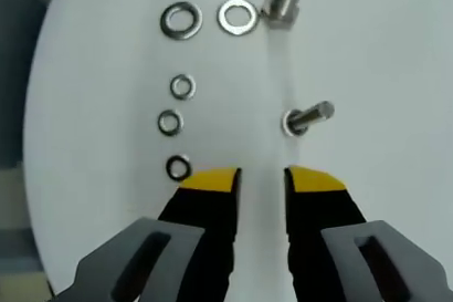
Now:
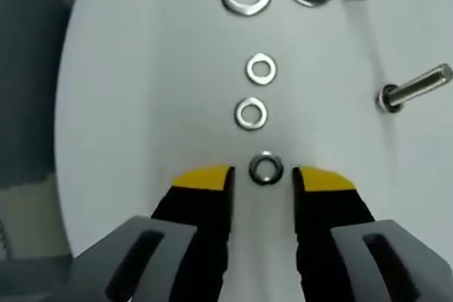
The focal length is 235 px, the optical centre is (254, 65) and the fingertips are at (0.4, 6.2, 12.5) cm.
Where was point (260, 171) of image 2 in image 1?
[174, 169]
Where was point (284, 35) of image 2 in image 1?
[208, 60]
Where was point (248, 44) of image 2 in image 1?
[176, 65]
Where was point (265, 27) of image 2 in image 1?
[193, 51]
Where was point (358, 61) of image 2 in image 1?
[270, 87]
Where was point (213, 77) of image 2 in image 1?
[146, 89]
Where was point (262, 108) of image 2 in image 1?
[180, 118]
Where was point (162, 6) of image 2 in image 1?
[115, 24]
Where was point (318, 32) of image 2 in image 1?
[239, 59]
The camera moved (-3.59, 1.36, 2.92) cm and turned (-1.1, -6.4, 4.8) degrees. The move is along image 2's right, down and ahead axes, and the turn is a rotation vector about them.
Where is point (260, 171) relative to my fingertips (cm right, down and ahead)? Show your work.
In image 1: (174, 169)
Lens distortion: too large to triangulate
Depth by eye ≈ 12.1 cm
Right of the camera ≈ 0.4 cm
Down from the camera ≈ 5.9 cm
Offset = (right, down, depth) − fingertips = (0.4, 5.9, 12.1) − (0.4, 6.2, 12.5) = (0.0, -0.3, -0.4) cm
If I closed now, would that point be between the fingertips? yes
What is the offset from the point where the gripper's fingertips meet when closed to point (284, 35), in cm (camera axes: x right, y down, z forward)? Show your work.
In image 1: (208, 60)
Lens distortion: small
Without the rotation = (208, 60) rotated by (1.1, 6.4, -4.8) degrees = (234, 58)
Disparity in x = 234 − 284 = -50 px
Pixels from centre = 234 − 254 = -20 px
Depth = (focal length × move right − pixels from centre × move ahead) / disparity = (235 × (-3.59) − (-20) × 2.92) / (-50) = (-843.65 − (-58.4)) / (-50) = -785.25 / (-50) = 15.7 cm
Right of the camera = (x − centre x) × depth / focal length = (284 − 254) × 15.7 / 235 = 2.0 cm
Down from the camera = (y − centre y) × depth / focal length = (35 − 65) × 15.7 / 235 = -2.0 cm
Offset = (right, down, depth) − fingertips = (2.0, -2.0, 15.7) − (0.4, 6.2, 12.5) = (1.6, -8.2, 3.2) cm
If I closed now, would that point be between the fingertips? no
